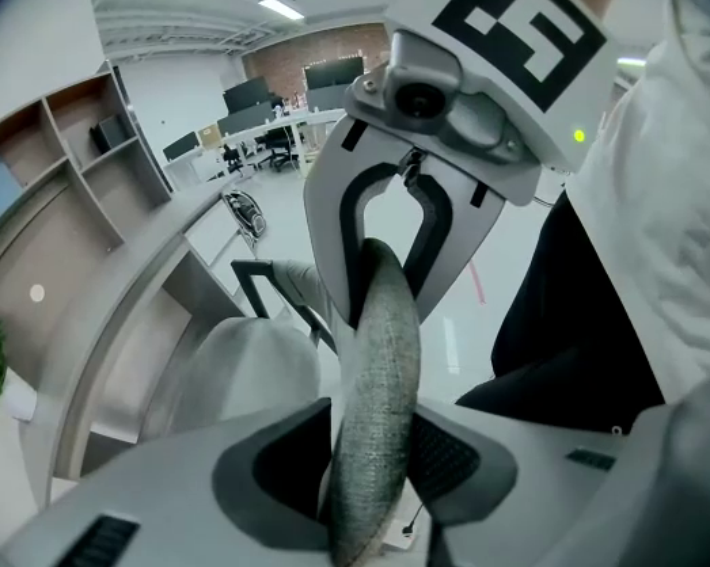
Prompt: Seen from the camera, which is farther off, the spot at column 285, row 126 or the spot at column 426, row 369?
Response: The spot at column 285, row 126.

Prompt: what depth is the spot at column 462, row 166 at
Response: 10.1 centimeters.

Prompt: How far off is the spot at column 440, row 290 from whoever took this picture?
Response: 11.8 centimeters.

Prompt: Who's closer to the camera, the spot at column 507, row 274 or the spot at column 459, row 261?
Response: The spot at column 459, row 261.

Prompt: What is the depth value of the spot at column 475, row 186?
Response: 10.4 centimeters.

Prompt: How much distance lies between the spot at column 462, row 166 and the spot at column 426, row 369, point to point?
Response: 86.5 centimeters.

